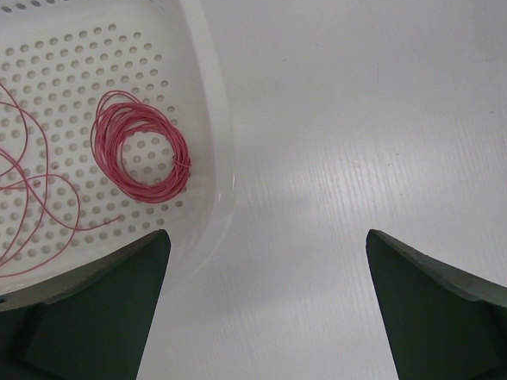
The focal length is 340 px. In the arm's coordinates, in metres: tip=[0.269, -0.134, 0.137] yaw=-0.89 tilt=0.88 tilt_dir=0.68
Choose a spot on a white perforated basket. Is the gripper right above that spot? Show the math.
White perforated basket: at (70, 45)
Going straight down, the gripper lands at: (269, 220)
Error right in the picture ≈ -0.158 m
Error up in the picture ≈ 0.141 m
Picture right, in the arm's axes = (cos(yaw), sin(yaw)) = (cos(-0.89), sin(-0.89)) = (0.629, -0.777)
Picture up, in the arm's axes = (-sin(yaw), cos(yaw)) = (0.777, 0.629)
Move = error right · picture right + error up · picture up = -0.158 · (0.629, -0.777) + 0.141 · (0.777, 0.629) = (0.010, 0.211) m
Target = tip + move = (0.269, -0.134) + (0.010, 0.211) = (0.279, 0.077) m
Length of the move = √(0.010² + 0.211²) = 0.211 m
Lined up (within 0.02 m)? 0.211 ≥ 0.02, so no
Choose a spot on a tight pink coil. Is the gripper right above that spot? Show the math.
Tight pink coil: at (119, 120)
Going straight down, the gripper lands at: (269, 220)
Error right in the picture ≈ -0.116 m
Error up in the picture ≈ 0.079 m
Picture right, in the arm's axes = (cos(yaw), sin(yaw)) = (cos(-0.89), sin(-0.89)) = (0.629, -0.777)
Picture up, in the arm's axes = (-sin(yaw), cos(yaw)) = (0.777, 0.629)
Move = error right · picture right + error up · picture up = -0.116 · (0.629, -0.777) + 0.079 · (0.777, 0.629) = (-0.012, 0.140) m
Target = tip + move = (0.269, -0.134) + (-0.012, 0.140) = (0.257, 0.006) m
Length of the move = √((-0.012)² + 0.140²) = 0.141 m
Lined up (within 0.02 m)? 0.141 ≥ 0.02, so no
